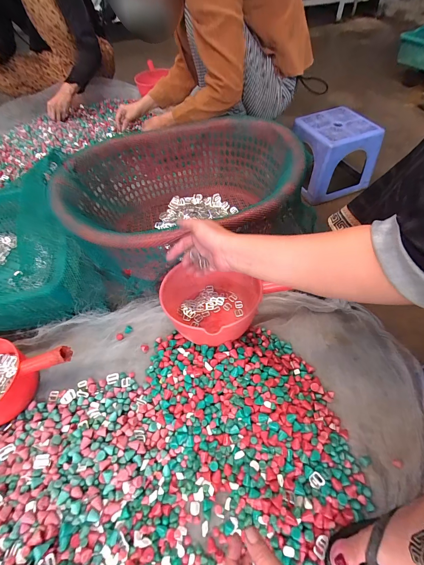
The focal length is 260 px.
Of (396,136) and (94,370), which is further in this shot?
(396,136)

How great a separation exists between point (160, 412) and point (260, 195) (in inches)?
23.51

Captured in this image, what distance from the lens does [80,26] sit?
40.03 inches

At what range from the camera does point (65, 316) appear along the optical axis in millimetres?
550

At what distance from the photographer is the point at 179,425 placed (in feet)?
1.45

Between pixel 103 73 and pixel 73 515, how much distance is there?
5.070ft

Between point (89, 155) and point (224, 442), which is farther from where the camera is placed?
point (89, 155)

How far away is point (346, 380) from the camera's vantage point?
482mm

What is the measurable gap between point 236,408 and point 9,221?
0.76 m

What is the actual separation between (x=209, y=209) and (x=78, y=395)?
1.770 feet

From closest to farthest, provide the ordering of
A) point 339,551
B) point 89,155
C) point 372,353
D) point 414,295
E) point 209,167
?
point 414,295, point 339,551, point 372,353, point 89,155, point 209,167

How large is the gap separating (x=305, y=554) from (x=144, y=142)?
0.86m

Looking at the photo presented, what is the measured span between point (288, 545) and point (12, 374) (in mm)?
538

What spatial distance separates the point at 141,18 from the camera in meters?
0.96

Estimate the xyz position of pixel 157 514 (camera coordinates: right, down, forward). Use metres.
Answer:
(-0.080, 0.342, 0.391)

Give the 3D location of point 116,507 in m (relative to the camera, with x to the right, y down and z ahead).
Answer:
(-0.136, 0.322, 0.379)

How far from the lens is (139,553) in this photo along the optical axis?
0.36 meters

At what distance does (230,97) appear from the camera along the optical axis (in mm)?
708

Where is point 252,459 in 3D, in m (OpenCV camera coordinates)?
(0.065, 0.279, 0.418)

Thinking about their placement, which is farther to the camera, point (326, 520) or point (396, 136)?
point (396, 136)

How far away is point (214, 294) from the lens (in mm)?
603

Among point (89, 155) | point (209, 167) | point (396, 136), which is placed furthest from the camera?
point (396, 136)

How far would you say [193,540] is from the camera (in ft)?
1.26
